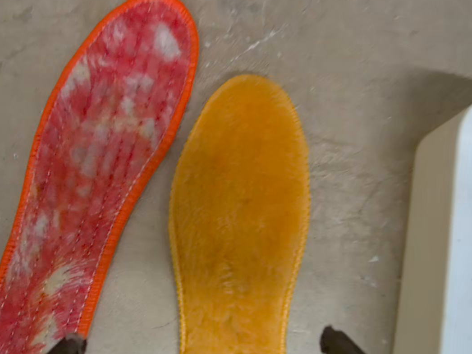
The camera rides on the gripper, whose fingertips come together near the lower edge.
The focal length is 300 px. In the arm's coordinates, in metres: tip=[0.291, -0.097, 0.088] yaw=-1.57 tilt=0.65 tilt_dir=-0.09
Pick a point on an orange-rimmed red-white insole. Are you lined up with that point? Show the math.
Orange-rimmed red-white insole: pixel (114, 110)
Going straight down, the gripper lands at: (200, 303)
Gap right in the image ≈ -0.051 m
Gap up in the image ≈ 0.101 m
Image right, in the arm's axes = (cos(yaw), sin(yaw)) = (cos(-1.57), sin(-1.57)) = (0.001, -1.000)
Image up, in the arm's axes = (-sin(yaw), cos(yaw)) = (1.000, 0.001)
Move = gap right × image right + gap up × image up = -0.051 × (0.001, -1.000) + 0.101 × (1.000, 0.001) = (0.101, 0.051) m
New position = tip + move = (0.291, -0.097) + (0.101, 0.051) = (0.392, -0.046) m
Distance to move = √(0.101² + 0.051²) = 0.113 m
Lined up (within 0.02 m)? 0.113 ≥ 0.02, so no
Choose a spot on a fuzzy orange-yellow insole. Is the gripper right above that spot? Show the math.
Fuzzy orange-yellow insole: pixel (240, 183)
Going straight down, the gripper lands at: (200, 303)
Gap right in the image ≈ 0.022 m
Gap up in the image ≈ 0.061 m
Image right, in the arm's axes = (cos(yaw), sin(yaw)) = (cos(-1.57), sin(-1.57)) = (0.001, -1.000)
Image up, in the arm's axes = (-sin(yaw), cos(yaw)) = (1.000, 0.001)
Move = gap right × image right + gap up × image up = 0.022 × (0.001, -1.000) + 0.061 × (1.000, 0.001) = (0.061, -0.022) m
New position = tip + move = (0.291, -0.097) + (0.061, -0.022) = (0.352, -0.119) m
Distance to move = √(0.061² + (-0.022)²) = 0.065 m
Lined up (within 0.02 m)? 0.065 ≥ 0.02, so no
